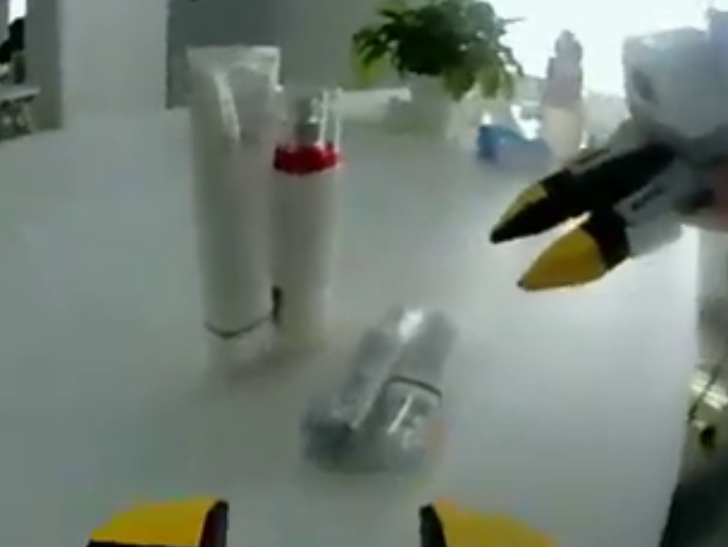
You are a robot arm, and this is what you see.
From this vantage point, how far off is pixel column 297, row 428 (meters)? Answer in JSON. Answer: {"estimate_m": 0.262}
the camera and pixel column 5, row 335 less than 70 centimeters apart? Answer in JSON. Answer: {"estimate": true}
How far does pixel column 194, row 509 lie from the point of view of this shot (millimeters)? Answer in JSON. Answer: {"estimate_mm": 94}
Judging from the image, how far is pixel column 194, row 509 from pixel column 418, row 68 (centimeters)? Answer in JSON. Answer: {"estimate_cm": 106.9}
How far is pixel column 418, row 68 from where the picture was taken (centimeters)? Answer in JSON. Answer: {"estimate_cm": 102.9}
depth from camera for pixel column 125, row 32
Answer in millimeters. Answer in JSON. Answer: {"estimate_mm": 2342}
